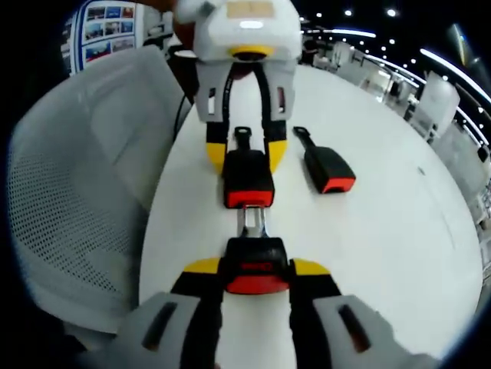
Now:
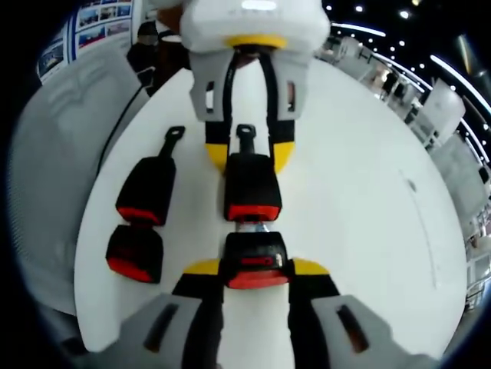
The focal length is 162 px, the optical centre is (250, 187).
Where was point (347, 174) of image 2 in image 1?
[376, 163]
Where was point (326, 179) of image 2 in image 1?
[365, 166]
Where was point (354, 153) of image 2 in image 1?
[376, 148]
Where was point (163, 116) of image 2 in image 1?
hidden
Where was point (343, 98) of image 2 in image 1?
[354, 105]
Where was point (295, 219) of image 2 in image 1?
[357, 192]
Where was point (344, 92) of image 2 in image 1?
[353, 99]
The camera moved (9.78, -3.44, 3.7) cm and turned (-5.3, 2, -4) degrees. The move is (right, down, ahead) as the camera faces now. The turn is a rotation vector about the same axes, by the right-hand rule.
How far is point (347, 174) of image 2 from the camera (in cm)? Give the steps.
Match in image 1: (376, 163)
Lens distortion: too large to triangulate
Estimated depth ≈ 21.8 cm
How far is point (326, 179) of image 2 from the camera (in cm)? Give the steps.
Match in image 1: (365, 166)
Lens distortion: too large to triangulate
Estimated depth ≈ 20.5 cm
